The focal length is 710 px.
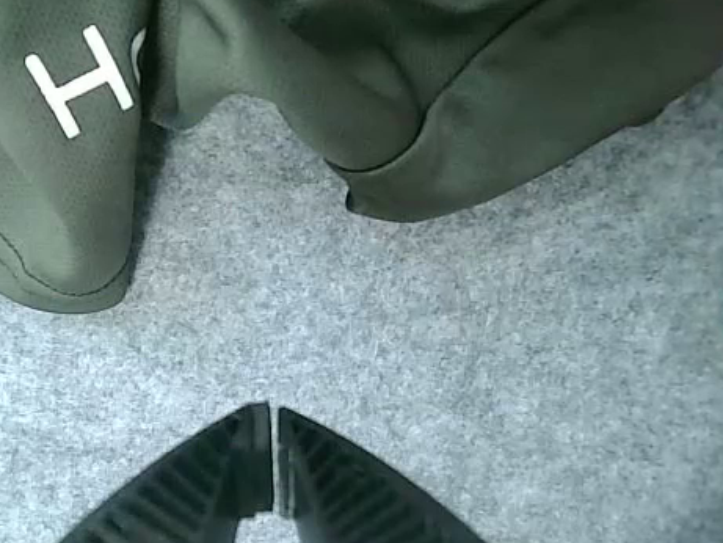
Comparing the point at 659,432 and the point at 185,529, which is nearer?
the point at 185,529

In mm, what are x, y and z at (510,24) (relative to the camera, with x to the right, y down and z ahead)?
(34, -56, 168)

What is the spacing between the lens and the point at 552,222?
0.685ft

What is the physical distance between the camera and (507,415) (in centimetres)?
22.7

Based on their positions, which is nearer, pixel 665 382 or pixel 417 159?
pixel 417 159

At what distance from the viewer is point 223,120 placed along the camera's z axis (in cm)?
19.8

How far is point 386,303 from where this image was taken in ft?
0.705

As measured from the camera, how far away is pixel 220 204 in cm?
20.5

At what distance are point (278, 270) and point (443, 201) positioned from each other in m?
0.064

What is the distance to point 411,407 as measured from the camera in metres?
0.225

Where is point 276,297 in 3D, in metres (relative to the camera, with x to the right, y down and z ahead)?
(-0.026, 0.008, 0.214)

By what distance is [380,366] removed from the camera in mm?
221

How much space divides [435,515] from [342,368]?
0.121 metres

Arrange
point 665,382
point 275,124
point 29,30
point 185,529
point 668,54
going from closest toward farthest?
point 185,529, point 29,30, point 668,54, point 275,124, point 665,382

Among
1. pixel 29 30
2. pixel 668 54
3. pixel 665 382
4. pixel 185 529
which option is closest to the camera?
pixel 185 529

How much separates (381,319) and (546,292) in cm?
4.9

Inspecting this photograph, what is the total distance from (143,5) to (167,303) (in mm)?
94

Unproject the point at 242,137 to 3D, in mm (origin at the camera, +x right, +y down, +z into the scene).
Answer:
(-34, -38, 200)

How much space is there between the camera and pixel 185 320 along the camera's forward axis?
8.51 inches

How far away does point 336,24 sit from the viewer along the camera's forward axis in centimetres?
15.9

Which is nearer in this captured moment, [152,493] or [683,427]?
[152,493]
